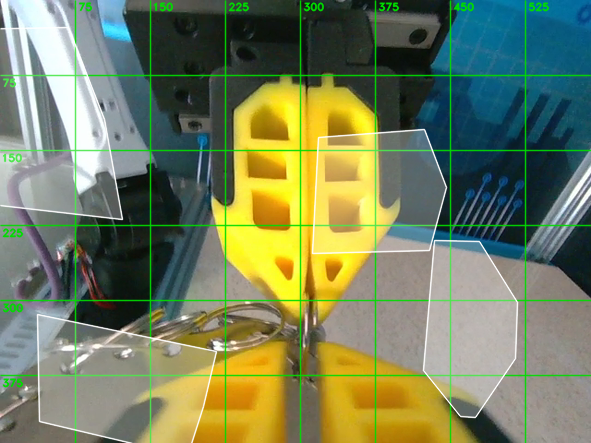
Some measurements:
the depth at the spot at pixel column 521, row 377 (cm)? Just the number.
44.7

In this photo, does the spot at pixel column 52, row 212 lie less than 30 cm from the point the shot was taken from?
No.

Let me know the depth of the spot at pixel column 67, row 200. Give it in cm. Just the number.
55.0

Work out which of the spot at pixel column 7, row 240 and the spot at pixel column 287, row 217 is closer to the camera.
spot at pixel column 287, row 217

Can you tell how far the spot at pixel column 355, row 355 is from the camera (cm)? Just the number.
8.1

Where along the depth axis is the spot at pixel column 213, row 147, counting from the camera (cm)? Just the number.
9.4

